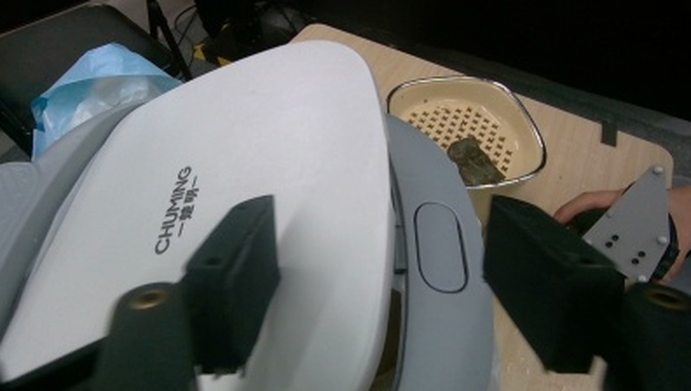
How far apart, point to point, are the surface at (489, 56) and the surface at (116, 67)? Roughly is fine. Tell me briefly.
166 cm

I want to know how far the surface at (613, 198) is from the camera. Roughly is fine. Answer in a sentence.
Its depth is about 35 cm.

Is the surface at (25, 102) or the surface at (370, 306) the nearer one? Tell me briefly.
The surface at (370, 306), I think.

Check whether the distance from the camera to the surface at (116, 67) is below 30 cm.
Yes.

